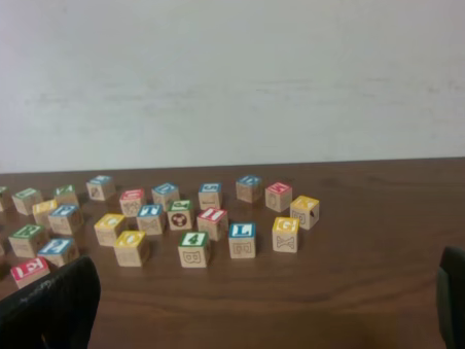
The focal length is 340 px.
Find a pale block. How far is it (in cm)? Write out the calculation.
Position in the image: (286, 224)
Endpoints: (284, 251), (286, 217)
Apparent span = sqrt((286 - 284)^2 + (251 - 217)^2) = 34 px
Actual span: about 4.1 cm
Depth = focal length * actual span / apparent span = 340 * 4.1 / 34 = 41.0 cm
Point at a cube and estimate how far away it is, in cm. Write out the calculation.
Position in the image: (194, 242)
Endpoints: (194, 232), (194, 267)
Apparent span = 267 - 232 = 35 px
Actual span: about 4.0 cm
Depth = focal length * actual span / apparent span = 340 * 4.0 / 35 = 38.9 cm
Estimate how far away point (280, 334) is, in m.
0.306
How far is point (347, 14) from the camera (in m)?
0.545
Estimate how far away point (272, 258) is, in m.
0.401
